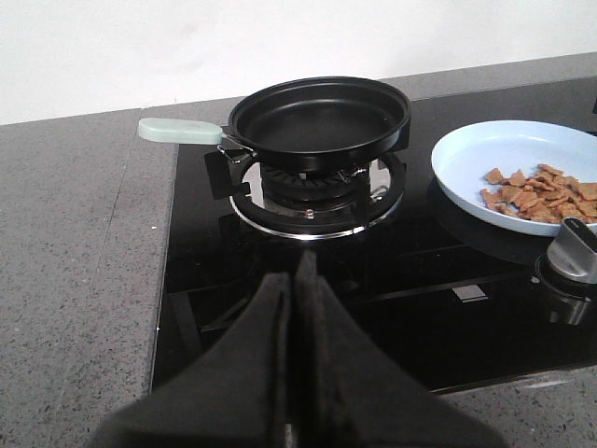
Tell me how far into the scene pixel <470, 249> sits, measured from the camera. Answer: From the lens, pixel <470, 249> is about 38.1 centimeters away.
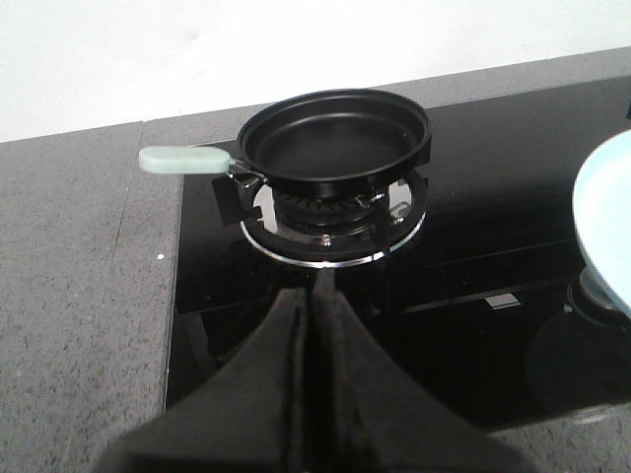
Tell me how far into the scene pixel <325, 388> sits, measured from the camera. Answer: From the lens, pixel <325, 388> is about 8.8 centimeters away.
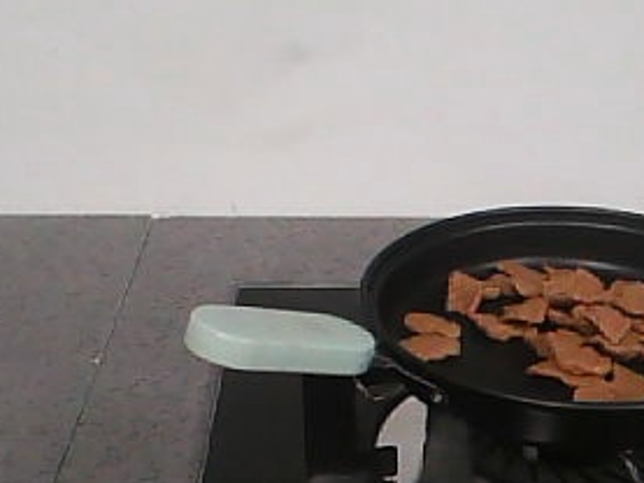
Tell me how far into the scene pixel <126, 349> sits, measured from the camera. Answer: From the lens, pixel <126, 349> is about 57.6 centimeters away.
